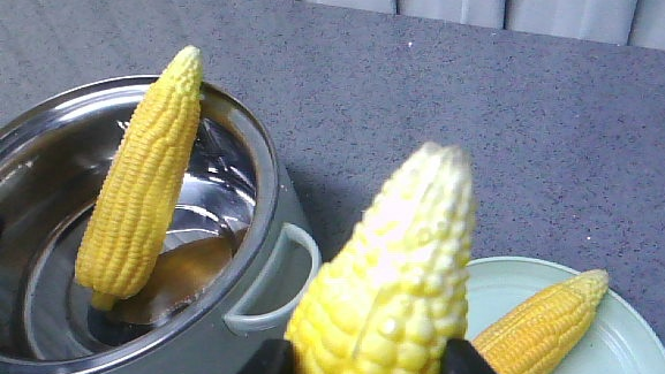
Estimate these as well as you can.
How long is the corn at (134, 206) physically? [inches] Tell me briefly.
Answer:
Best guess, 7.7 inches.
